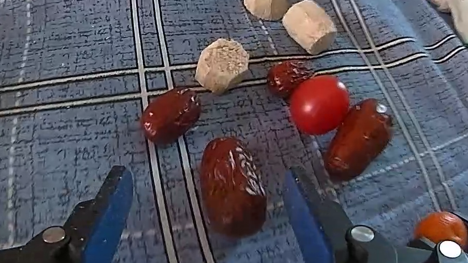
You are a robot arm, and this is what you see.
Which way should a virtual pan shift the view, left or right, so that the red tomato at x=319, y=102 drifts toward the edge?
Left

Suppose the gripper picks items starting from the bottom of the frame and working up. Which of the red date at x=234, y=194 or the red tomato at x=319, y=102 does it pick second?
The red tomato

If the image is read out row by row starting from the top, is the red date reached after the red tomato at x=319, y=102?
Yes

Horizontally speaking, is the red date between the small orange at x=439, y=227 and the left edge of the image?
Yes

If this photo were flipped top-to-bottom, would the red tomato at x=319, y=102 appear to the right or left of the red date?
Right

